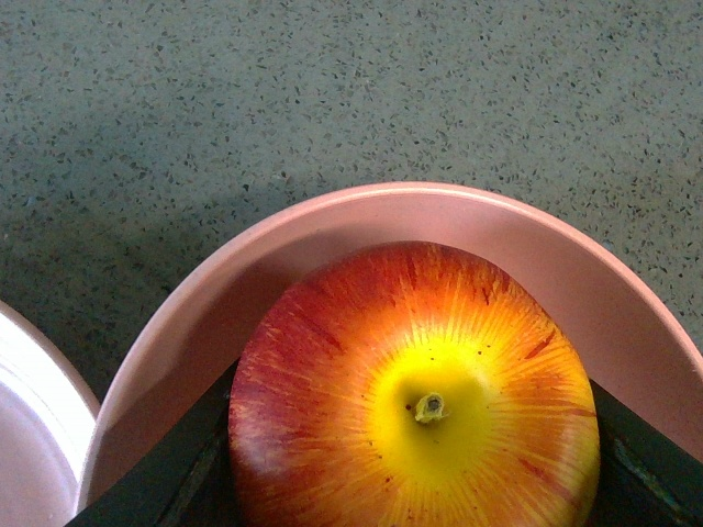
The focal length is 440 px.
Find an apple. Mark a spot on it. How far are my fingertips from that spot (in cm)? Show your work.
Where the fingertips would meet: pixel (389, 362), depth ≈ 10.2 cm
Apple: pixel (411, 392), depth ≈ 7.1 cm
Ahead = object depth − fingertip depth = 7.1 − 10.2 = -3.1 cm
Right of the fingertips ≈ 0.1 cm
Down from the fingertips ≈ -0.1 cm
Total distance = √(ahead² + right² + down²) = √((-3.1)² + 0.1² + (-0.1)²) = 3.1 cm
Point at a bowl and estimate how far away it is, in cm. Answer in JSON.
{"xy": [638, 351], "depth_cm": 10.7}
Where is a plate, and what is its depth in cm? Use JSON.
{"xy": [49, 406], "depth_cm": 11.3}
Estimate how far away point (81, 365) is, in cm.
13.0
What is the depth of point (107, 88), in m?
0.165
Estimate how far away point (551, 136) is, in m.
0.181
